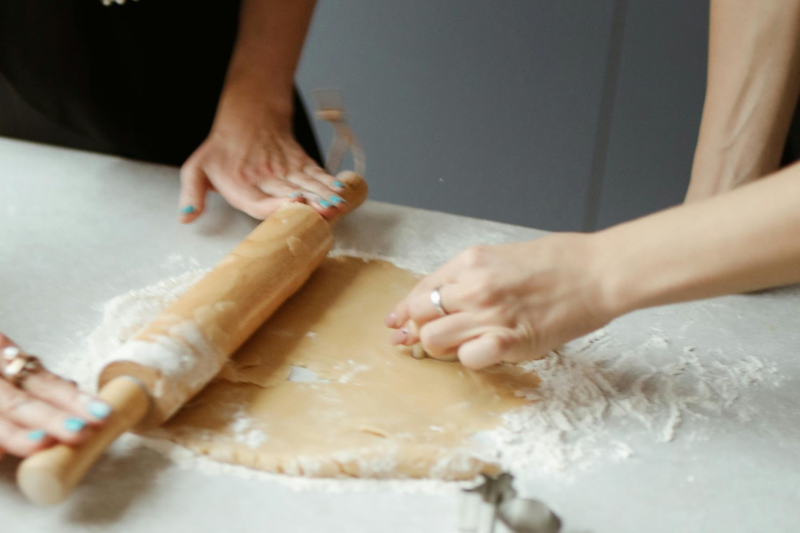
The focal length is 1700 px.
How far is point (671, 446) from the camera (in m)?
0.91
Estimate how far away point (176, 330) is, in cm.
89.5
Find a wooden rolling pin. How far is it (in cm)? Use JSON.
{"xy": [194, 336], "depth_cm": 89.8}
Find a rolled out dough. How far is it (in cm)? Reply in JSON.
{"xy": [346, 390], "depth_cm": 92.9}
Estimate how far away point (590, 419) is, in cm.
92.1
